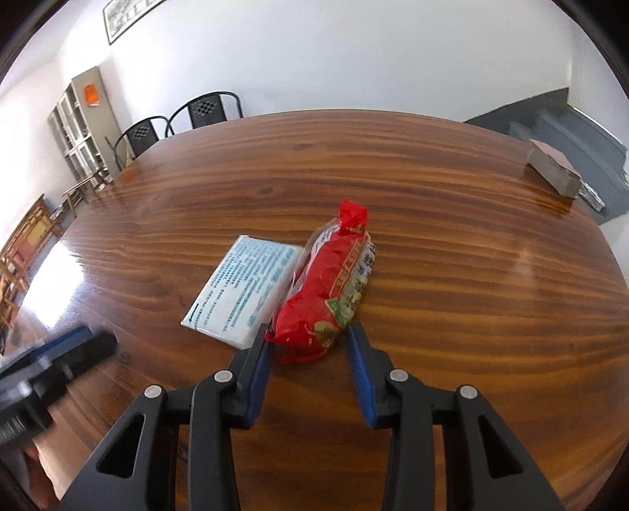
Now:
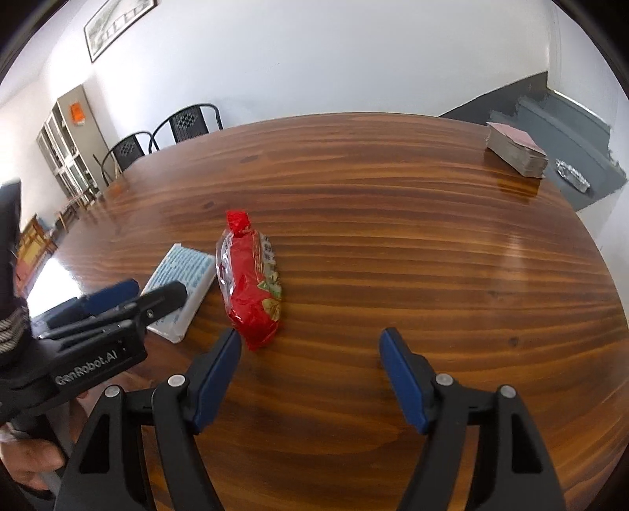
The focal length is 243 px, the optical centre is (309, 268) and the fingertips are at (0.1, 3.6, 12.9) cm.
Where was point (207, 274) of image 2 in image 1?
[289, 266]
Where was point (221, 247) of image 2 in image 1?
[315, 240]
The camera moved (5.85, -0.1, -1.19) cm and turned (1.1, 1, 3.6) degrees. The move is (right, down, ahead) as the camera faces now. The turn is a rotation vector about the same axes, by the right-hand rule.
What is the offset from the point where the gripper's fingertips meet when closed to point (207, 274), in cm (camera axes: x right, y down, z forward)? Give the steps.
Match in image 1: (289, 266)
Lens distortion: too large to triangulate
Depth: about 16.4 cm
Right of the camera: about -7.3 cm
Down from the camera: about 0.4 cm
From the fingertips = (right, down, depth) - fingertips = (-7.3, 0.4, 16.4) - (0.1, 3.6, 12.9) = (-7.4, -3.2, 3.5) cm
Is that point where the fingertips would close? no
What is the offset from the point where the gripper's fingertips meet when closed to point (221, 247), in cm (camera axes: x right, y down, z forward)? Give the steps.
Match in image 1: (315, 240)
Lens distortion: small
Corrected for the turn = (315, 240) rotated by (-1.1, -1, -3.6) degrees = (309, 245)
Parallax in x = 309 - 221 = 88 px
Pixels from centre = 309 - 309 = 0 px
Depth = (focal length * move right - pixels from centre * move ahead) / parallax = (243 * 5.85 - 0 * (-1.19)) / 88 = (1421.55 - 0) / 88 = 1421.55 / 88 = 16.2 cm
Right of the camera: about -6.1 cm
Down from the camera: about -1.5 cm
From the fingertips = (right, down, depth) - fingertips = (-6.1, -1.5, 16.2) - (0.1, 3.6, 12.9) = (-6.2, -5.1, 3.3) cm
Is that point where the fingertips would close? no
